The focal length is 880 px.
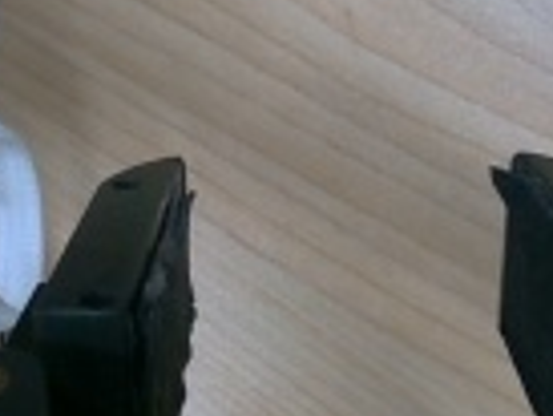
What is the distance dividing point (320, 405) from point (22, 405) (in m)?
0.11

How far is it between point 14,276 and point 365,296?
0.07 m

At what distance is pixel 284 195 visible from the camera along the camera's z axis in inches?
6.73

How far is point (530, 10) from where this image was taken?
0.549 feet

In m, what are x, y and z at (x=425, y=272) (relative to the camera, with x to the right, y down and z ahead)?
(0.029, 0.012, 0.170)

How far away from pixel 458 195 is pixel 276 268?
38mm

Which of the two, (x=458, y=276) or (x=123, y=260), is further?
(x=458, y=276)

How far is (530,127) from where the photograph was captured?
0.17 metres

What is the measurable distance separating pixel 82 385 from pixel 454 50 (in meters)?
0.12

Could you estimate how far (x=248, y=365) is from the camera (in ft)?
0.57

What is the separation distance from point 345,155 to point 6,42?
0.07m

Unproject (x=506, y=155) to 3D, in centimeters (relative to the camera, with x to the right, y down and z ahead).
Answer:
(4.4, -1.0, 16.8)

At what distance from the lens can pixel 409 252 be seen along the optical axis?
0.558ft

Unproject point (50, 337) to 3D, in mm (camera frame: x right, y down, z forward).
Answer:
(-19, 11, 74)

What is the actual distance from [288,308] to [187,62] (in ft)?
0.17

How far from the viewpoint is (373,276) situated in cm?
17.1

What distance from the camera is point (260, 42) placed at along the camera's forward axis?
0.559 feet

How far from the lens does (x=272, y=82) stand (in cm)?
17.0

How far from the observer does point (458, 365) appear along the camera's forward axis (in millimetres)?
170
